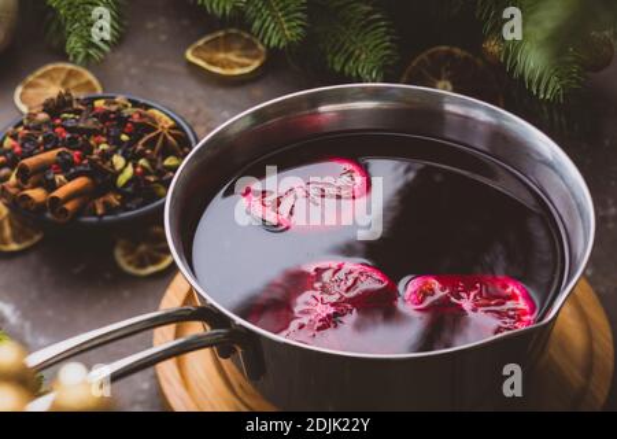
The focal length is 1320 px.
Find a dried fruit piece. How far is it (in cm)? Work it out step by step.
Pixel: (473, 298)
Opposite edges: (406, 288), (535, 307)
Span in the image = √((535 − 406)² + (307 − 288)²) = 130 px
Actual span ≈ 5.5 cm
Distance from the camera = focal length × actual span / span in the image = 1320 × 5.5 / 130 = 55.8 cm
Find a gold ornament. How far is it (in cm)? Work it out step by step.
Pixel: (77, 391)
Opposite edges: (56, 379), (109, 409)
Span in the image = √((109 − 56)² + (409 − 379)²) = 61 px
Actual span ≈ 2.2 cm
Distance from the camera = focal length × actual span / span in the image = 1320 × 2.2 / 61 = 47.6 cm
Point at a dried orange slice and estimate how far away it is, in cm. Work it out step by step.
Pixel: (454, 73)
Opposite edges: (412, 62), (498, 85)
Span in the image = √((498 − 412)² + (85 − 62)²) = 89 px
Actual span ≈ 5.0 cm
Distance from the camera = focal length × actual span / span in the image = 1320 × 5.0 / 89 = 74.2 cm
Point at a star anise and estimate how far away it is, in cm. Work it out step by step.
Pixel: (161, 133)
Opposite edges: (136, 113), (183, 155)
Span in the image = √((183 − 136)² + (155 − 113)²) = 63 px
Actual span ≈ 3.3 cm
Distance from the camera = focal length × actual span / span in the image = 1320 × 3.3 / 63 = 69.1 cm
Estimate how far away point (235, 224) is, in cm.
60.1
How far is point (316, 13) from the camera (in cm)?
72.9
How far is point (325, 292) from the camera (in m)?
0.56
